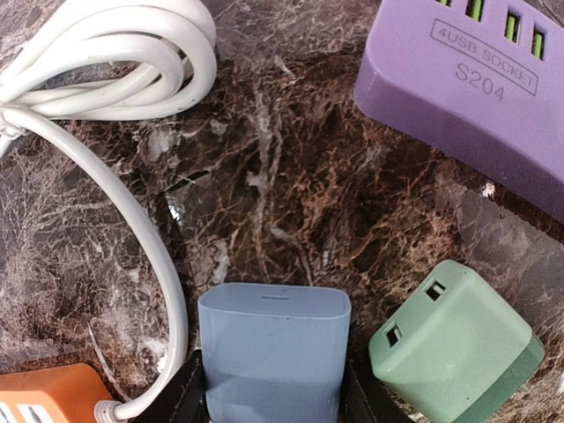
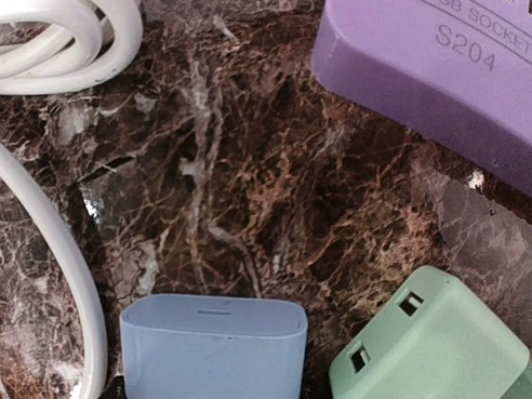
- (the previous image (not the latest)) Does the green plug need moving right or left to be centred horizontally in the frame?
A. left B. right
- A
